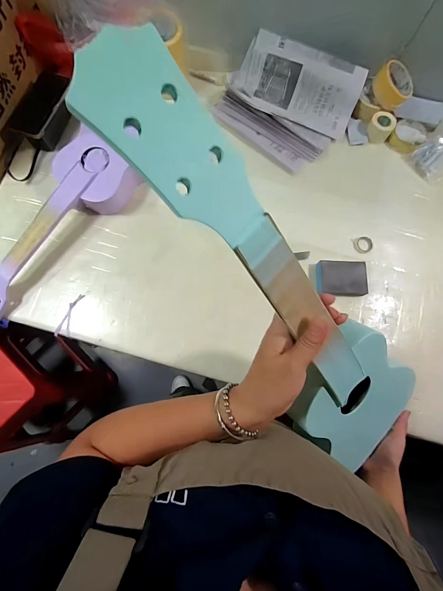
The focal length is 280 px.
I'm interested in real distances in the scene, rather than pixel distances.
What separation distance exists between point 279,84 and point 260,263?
0.683 meters

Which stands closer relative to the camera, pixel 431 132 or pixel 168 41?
pixel 168 41

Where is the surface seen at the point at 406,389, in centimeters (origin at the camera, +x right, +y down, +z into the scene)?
(29.5, 15.0, 45.3)

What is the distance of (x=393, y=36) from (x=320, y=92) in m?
0.162

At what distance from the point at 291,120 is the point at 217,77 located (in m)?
0.216

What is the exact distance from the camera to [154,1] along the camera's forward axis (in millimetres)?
558

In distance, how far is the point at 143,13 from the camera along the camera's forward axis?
0.559 meters

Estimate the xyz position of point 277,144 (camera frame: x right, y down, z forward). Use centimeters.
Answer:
(13.4, -35.8, 67.4)

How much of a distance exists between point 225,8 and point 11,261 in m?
0.732

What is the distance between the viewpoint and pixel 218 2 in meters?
0.648

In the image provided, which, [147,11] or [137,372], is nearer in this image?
[147,11]

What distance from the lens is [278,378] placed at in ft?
0.815

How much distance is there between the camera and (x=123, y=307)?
590 millimetres

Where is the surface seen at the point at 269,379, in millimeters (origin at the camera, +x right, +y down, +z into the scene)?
(42, 75, 251)

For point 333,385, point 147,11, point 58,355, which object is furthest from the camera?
point 58,355

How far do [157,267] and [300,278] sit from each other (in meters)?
0.418

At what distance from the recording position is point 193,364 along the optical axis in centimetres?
57.2

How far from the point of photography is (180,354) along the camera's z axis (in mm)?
570

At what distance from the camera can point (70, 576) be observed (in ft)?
0.512

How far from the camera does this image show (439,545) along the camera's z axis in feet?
4.357

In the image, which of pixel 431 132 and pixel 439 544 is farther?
pixel 439 544

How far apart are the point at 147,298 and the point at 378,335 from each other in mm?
428

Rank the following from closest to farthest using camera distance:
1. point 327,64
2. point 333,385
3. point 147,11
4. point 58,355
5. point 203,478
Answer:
point 203,478
point 333,385
point 147,11
point 327,64
point 58,355
